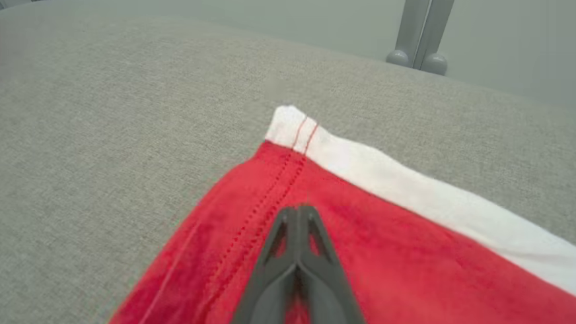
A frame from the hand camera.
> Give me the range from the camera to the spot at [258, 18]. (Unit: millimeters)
Around 680 millimeters
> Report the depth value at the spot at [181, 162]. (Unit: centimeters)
Around 19.2 centimeters
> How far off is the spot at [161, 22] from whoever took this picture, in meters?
Around 0.368 meters
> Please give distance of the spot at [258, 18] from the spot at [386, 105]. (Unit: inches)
Around 20.5 inches
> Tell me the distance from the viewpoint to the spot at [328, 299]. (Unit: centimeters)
Around 6.5 centimeters
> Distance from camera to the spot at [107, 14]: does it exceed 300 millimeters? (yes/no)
Yes
